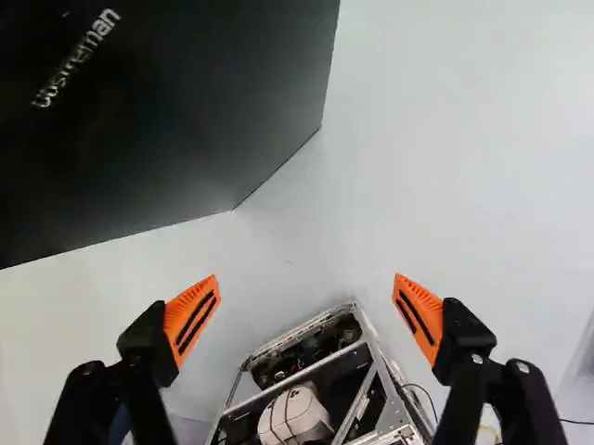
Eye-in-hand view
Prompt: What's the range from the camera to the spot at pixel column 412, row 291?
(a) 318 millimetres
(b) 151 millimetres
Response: (b) 151 millimetres

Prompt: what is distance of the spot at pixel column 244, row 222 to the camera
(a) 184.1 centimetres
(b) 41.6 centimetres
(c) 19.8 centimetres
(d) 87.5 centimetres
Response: (d) 87.5 centimetres

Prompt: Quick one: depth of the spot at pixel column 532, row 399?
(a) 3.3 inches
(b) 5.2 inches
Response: (a) 3.3 inches

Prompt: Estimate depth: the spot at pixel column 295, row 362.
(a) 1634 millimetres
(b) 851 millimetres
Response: (b) 851 millimetres

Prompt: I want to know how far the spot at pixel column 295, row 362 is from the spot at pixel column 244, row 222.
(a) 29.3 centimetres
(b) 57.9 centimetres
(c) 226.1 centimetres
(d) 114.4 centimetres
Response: (b) 57.9 centimetres

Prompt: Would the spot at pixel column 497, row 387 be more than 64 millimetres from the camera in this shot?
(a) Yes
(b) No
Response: (a) Yes

